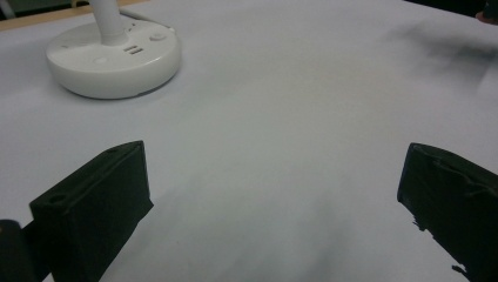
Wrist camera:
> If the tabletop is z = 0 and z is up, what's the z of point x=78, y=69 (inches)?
Point x=78, y=69 is 1.2 inches above the tabletop.
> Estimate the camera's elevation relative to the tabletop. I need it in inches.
The camera is 5.7 inches above the tabletop.
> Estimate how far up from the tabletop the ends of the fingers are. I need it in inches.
To bring its tips level with the tabletop, the hand must descend 2.3 inches.
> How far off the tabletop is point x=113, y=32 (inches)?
Measured up from the tabletop, point x=113, y=32 is at 1.7 inches.
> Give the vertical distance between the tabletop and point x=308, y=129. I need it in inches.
Relative to the tabletop, the height of point x=308, y=129 is 0.0 inches.
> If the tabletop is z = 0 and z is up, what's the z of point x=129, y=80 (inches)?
Point x=129, y=80 is 0.8 inches above the tabletop.
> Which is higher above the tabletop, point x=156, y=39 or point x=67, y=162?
The one that's higher is point x=156, y=39.
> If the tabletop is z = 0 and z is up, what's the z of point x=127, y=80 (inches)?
Point x=127, y=80 is 0.8 inches above the tabletop.
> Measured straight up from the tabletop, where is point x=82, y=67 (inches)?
Measured up from the tabletop, point x=82, y=67 is at 1.2 inches.
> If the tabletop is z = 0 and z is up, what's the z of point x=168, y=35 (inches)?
Point x=168, y=35 is 1.2 inches above the tabletop.
